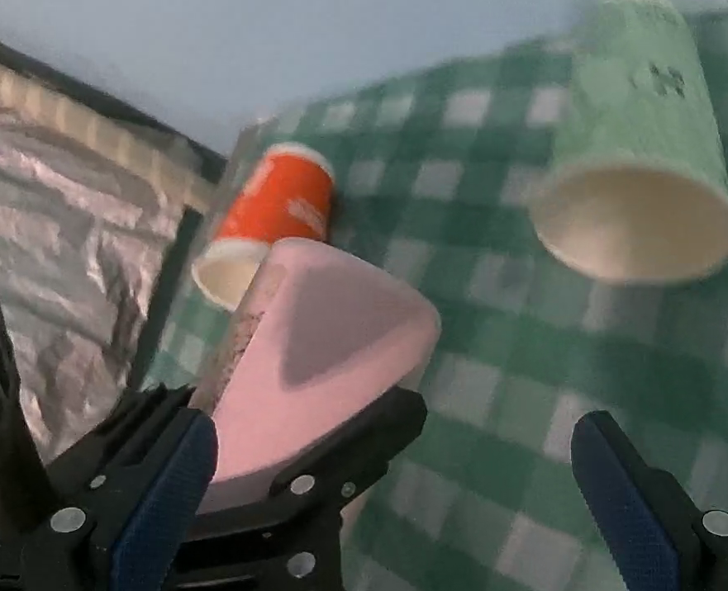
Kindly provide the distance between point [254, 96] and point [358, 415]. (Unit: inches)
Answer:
17.3 inches
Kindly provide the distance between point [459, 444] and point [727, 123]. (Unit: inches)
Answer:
8.5 inches
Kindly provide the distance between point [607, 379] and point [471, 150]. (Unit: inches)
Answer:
6.7 inches
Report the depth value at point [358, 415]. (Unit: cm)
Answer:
15.0 centimeters
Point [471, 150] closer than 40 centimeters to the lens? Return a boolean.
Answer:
true
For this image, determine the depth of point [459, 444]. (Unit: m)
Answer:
0.245 meters
